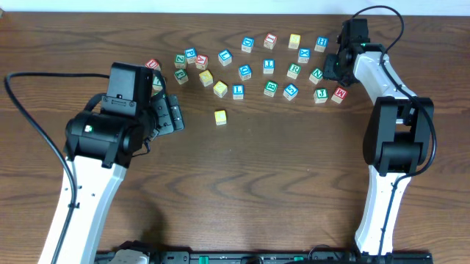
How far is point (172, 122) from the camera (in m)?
0.601
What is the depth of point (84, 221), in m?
0.393
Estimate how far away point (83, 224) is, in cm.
39.2
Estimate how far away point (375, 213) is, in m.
0.638
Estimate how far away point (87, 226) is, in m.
0.393
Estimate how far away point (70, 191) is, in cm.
40.1
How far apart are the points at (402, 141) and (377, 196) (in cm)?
11.5
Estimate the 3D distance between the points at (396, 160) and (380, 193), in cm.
7.6
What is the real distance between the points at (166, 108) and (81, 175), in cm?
22.1
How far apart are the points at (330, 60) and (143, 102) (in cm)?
59.3
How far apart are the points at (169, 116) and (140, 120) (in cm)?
9.8
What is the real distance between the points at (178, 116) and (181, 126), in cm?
1.9
